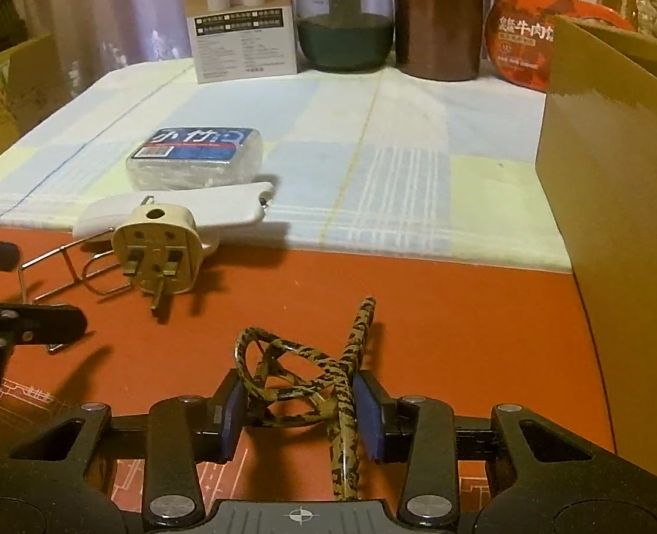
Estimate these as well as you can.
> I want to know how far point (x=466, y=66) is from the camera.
47.7 centimeters.
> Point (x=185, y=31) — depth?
132.3 centimeters.
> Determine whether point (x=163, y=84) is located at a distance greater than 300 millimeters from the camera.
Yep.
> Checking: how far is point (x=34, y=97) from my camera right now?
91.4 centimeters.
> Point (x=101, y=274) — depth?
25.1 centimeters.
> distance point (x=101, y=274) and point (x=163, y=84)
38.6 centimeters.
